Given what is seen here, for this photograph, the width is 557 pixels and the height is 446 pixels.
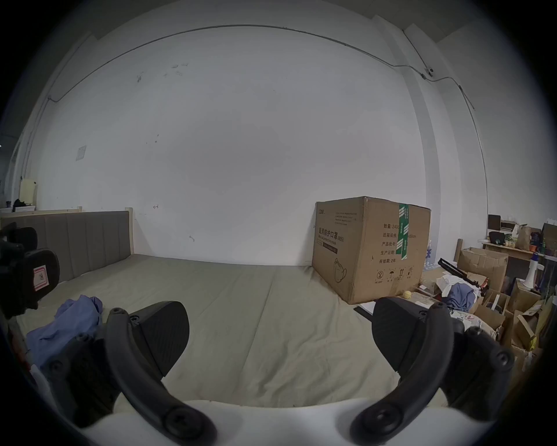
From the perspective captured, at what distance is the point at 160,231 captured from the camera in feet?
3.520

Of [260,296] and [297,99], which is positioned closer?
[260,296]

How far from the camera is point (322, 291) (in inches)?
30.91

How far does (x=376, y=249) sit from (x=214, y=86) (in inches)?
65.72

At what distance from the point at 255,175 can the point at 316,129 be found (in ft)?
2.082

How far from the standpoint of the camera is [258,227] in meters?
1.181

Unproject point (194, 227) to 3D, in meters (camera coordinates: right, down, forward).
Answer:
(-0.612, 0.030, 1.115)

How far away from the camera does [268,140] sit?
1141mm

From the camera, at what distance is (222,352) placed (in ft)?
1.142

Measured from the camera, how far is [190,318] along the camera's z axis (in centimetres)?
46.7

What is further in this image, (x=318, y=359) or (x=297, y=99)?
(x=297, y=99)

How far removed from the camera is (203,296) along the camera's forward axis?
0.639 metres

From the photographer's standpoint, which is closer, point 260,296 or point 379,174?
point 260,296

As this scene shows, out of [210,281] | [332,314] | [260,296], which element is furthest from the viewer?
[210,281]

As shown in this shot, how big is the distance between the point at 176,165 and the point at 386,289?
5.153ft

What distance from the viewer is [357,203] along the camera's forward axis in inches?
26.62

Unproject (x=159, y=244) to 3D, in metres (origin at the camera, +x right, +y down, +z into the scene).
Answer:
(-0.930, 0.162, 1.077)

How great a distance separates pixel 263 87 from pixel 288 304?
157.4cm

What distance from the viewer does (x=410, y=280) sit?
2.265 feet

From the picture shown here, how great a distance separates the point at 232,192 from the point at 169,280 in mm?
713

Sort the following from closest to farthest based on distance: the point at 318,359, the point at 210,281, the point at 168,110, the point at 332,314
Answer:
the point at 318,359
the point at 332,314
the point at 210,281
the point at 168,110

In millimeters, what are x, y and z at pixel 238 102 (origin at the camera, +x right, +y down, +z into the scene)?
(-317, -973, 1080)

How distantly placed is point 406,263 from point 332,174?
842 mm
